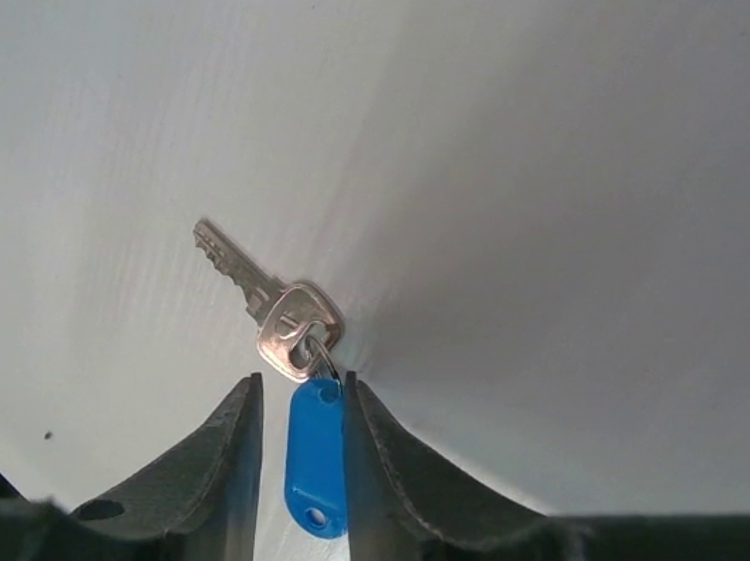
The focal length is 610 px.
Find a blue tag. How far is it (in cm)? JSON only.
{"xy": [317, 503], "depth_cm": 14.3}
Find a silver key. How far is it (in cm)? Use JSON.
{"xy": [292, 310], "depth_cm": 16.0}
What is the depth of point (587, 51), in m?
0.114
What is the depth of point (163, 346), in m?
0.192
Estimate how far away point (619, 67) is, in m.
0.112
